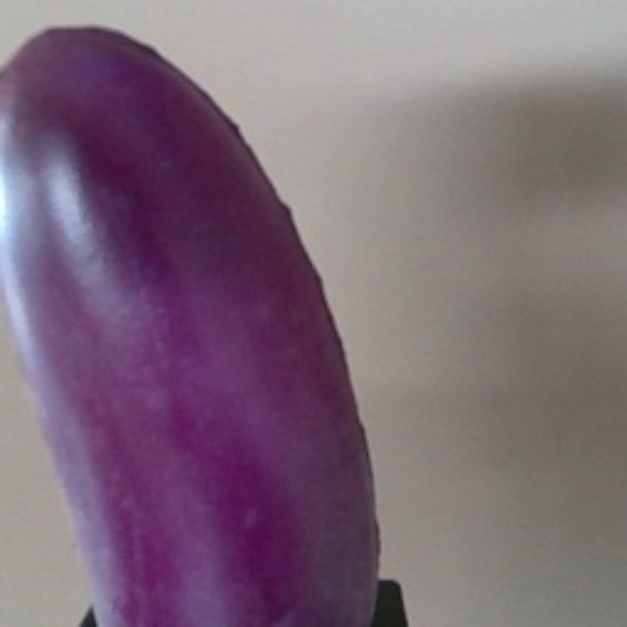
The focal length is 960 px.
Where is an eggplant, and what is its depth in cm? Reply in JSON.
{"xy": [170, 323], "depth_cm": 11.2}
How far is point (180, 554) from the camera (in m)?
0.12
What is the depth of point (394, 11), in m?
0.24
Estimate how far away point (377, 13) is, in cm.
24.5
